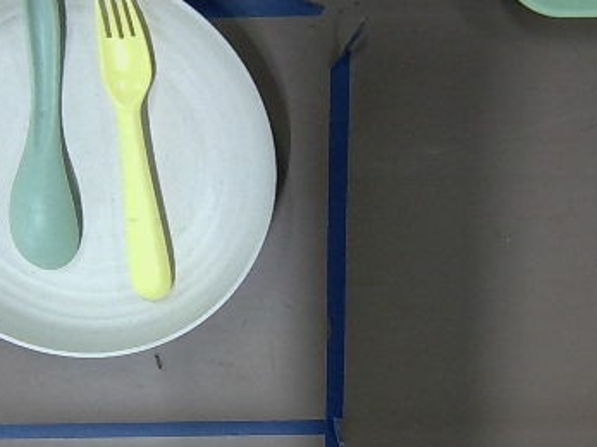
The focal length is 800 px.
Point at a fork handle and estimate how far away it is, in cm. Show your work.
Pixel: (145, 229)
Endpoints: (127, 113), (155, 300)
Size in pixels = √((155 - 127)² + (300 - 113)²) = 189 px
Physical size ≈ 10.1 cm
Depth = focal length × physical size / size in pixels = 800 × 10.1 / 189 = 42.8 cm
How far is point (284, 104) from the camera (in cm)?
41.4
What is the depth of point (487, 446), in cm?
47.7
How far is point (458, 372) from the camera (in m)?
0.462
